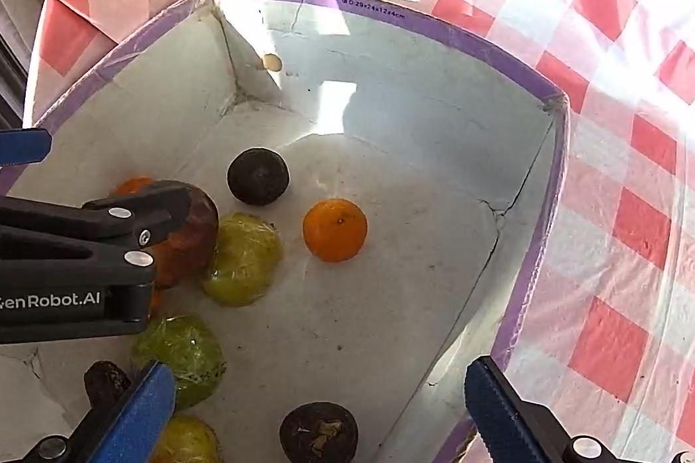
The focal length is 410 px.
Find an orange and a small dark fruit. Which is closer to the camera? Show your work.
Orange: pixel (335, 225), depth ≈ 24.4 cm
Small dark fruit: pixel (107, 383), depth ≈ 21.6 cm
Depths: 21.6 < 24.4
Closer to the camera: small dark fruit
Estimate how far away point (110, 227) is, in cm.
10.1
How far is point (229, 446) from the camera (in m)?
0.221
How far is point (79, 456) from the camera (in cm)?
6.7
